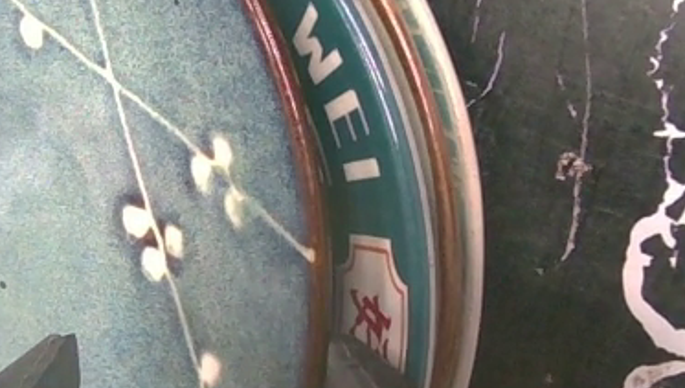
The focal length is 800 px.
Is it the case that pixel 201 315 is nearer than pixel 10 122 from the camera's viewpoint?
Yes

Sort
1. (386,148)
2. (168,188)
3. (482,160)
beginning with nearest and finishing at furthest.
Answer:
(386,148)
(168,188)
(482,160)

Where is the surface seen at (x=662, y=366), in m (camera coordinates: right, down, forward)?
(0.063, 0.035, 0.170)

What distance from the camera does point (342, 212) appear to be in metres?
0.140

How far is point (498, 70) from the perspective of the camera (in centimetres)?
17.4

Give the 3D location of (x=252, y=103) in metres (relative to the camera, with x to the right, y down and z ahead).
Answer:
(-0.016, -0.015, 0.137)

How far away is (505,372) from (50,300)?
4.28 inches

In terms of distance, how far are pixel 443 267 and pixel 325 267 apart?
2.0cm

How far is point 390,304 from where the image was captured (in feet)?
0.446

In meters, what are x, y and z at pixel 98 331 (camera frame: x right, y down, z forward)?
(-0.057, 0.032, 0.180)

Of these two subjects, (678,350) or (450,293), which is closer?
(450,293)

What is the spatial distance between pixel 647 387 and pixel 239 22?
0.111 m

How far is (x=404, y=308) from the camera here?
13.5cm

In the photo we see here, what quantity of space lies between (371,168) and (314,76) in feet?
0.059

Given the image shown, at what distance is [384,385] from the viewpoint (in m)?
0.112

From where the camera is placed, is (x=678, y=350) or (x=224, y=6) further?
(x=678, y=350)

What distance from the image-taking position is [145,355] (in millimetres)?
172

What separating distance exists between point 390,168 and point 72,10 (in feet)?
0.253

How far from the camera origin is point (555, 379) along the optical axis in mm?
180

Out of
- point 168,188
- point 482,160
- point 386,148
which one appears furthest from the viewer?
point 482,160

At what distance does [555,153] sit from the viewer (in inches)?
6.78

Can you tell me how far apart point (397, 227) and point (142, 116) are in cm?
5.9

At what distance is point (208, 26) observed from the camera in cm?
13.8
